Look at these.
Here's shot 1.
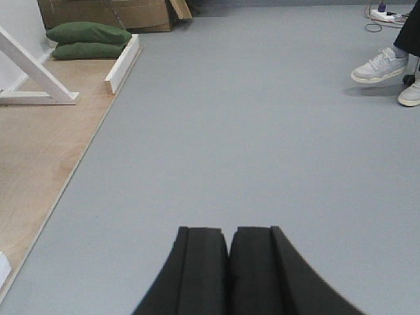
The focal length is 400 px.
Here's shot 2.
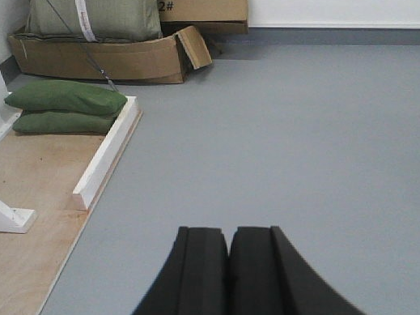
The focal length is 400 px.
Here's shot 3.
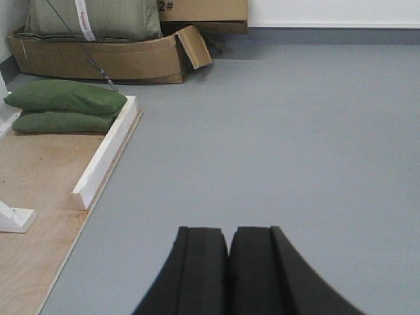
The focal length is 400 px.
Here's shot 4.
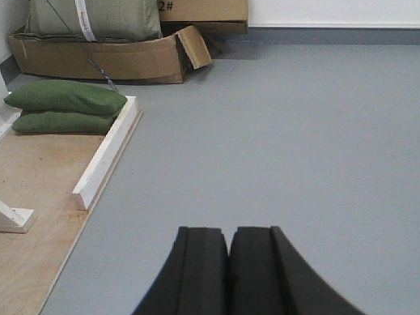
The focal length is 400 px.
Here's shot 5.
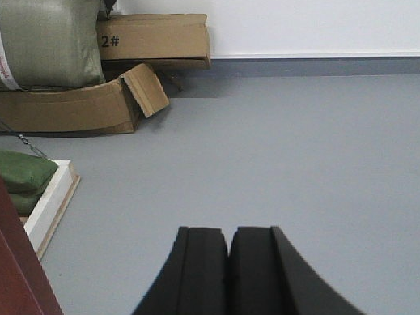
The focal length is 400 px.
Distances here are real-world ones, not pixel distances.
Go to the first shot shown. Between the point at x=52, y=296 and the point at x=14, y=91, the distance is 1.34 meters.
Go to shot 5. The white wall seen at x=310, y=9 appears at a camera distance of 2.01 meters.
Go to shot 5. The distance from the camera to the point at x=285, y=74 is 2.24 meters.
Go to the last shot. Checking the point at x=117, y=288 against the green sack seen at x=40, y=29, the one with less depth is the point at x=117, y=288.
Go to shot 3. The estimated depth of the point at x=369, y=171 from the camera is 1.51 meters.
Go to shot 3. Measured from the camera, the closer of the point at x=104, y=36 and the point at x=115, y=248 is the point at x=115, y=248.
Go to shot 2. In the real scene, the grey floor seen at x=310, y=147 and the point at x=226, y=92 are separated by 0.60 meters, point to point.
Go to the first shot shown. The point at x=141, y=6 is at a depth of 2.70 meters.
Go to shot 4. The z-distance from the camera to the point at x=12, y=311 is 1.13 meters.
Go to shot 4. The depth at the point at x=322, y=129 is 1.77 meters.
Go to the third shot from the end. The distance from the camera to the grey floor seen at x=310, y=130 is 1.75 meters.
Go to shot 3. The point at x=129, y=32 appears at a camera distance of 1.94 meters.
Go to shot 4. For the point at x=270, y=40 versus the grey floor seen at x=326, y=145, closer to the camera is the grey floor seen at x=326, y=145.
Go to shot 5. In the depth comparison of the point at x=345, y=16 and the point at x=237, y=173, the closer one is the point at x=237, y=173.
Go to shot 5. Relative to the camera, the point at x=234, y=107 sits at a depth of 1.99 meters.
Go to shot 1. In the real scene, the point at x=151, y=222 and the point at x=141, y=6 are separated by 1.84 meters, point to point.
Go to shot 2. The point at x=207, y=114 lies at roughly 1.89 meters from the camera.
